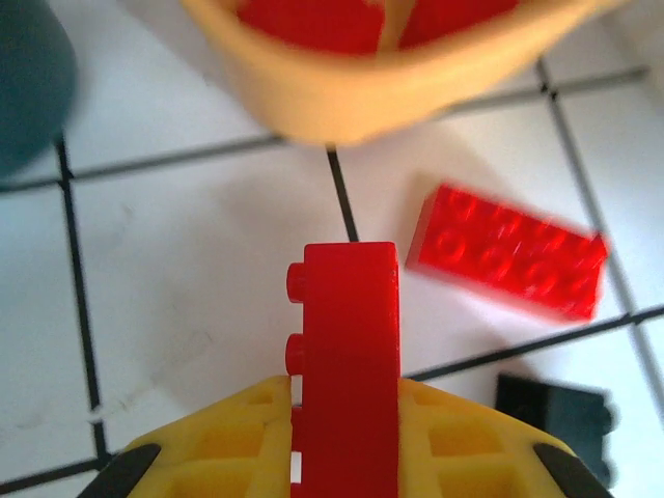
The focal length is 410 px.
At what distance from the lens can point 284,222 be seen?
0.155 meters

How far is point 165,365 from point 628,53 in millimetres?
232

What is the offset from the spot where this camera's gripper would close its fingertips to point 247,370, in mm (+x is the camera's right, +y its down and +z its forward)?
(-30, 8, 49)

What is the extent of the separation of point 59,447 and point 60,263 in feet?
0.203

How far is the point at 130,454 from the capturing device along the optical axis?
0.061 m

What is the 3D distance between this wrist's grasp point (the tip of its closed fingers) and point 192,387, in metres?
0.069

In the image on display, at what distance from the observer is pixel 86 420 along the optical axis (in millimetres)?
135

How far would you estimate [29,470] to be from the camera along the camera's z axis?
13.1cm

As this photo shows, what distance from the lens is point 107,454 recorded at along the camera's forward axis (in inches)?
5.27

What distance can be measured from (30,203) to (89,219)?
2.2 cm

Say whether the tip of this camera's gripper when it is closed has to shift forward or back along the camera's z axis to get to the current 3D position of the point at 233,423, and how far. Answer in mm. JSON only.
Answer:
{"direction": "back", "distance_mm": 23}

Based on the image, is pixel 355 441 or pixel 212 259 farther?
pixel 212 259

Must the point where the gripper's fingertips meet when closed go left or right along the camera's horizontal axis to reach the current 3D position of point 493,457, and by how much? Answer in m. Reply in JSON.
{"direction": "right", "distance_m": 0.023}

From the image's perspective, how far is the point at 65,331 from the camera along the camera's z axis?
0.460ft

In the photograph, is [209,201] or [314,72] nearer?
[314,72]

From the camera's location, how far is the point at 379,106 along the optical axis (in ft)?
0.410

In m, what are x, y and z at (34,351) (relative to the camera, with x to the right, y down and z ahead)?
(-0.101, 0.034, 0.138)

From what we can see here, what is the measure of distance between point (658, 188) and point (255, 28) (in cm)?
17.3

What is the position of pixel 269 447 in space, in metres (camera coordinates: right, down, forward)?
(-0.010, 0.031, 0.064)

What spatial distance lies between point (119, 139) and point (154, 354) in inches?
3.22

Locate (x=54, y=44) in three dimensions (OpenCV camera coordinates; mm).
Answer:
(-87, -66, 129)

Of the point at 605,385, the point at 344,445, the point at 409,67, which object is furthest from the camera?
the point at 605,385

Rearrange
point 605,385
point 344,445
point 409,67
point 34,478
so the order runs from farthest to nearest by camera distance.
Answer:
point 605,385 → point 34,478 → point 409,67 → point 344,445

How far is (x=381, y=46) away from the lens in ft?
0.554

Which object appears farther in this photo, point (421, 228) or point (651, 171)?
point (651, 171)

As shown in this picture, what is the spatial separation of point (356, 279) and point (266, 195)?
83 mm

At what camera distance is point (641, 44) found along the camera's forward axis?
0.172 meters
